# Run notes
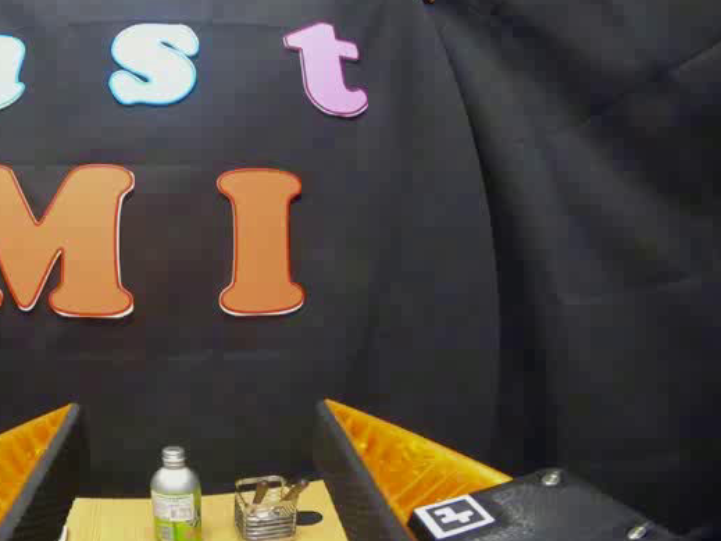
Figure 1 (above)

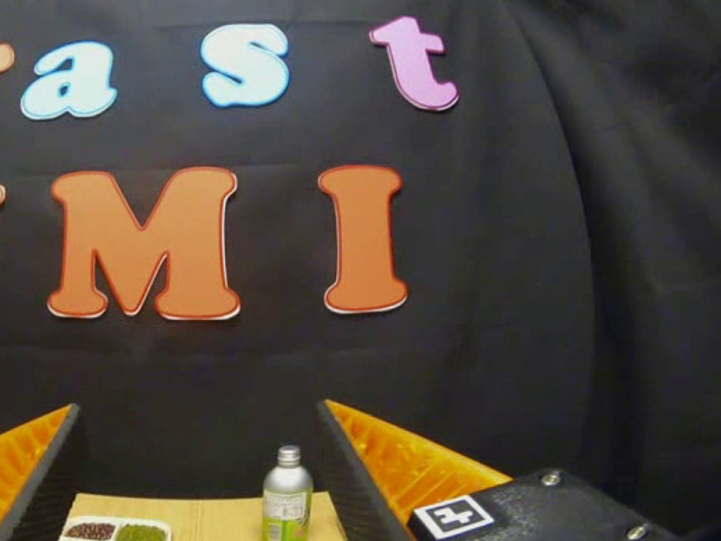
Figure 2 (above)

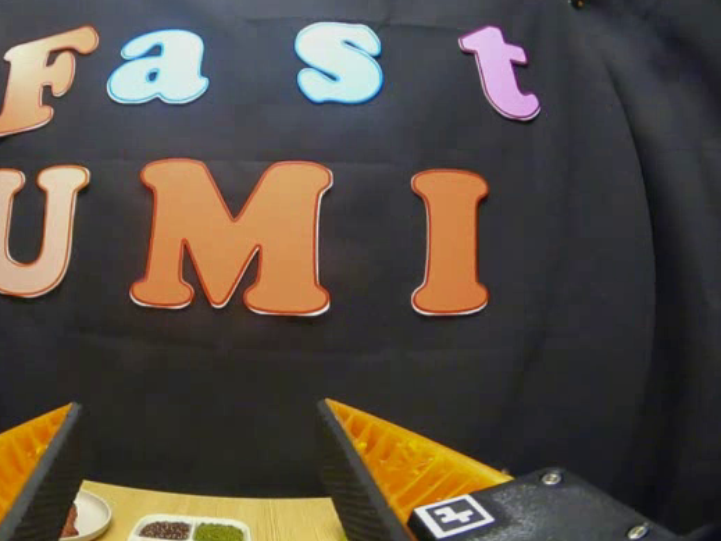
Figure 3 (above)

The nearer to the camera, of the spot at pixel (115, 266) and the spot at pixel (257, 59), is the spot at pixel (115, 266).
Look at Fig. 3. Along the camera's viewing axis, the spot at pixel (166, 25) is 92 centimeters out.
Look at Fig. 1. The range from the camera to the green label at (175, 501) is 42 centimeters.
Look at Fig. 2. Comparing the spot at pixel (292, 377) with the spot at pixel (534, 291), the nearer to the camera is the spot at pixel (292, 377).
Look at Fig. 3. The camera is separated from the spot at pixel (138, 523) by 48 centimeters.
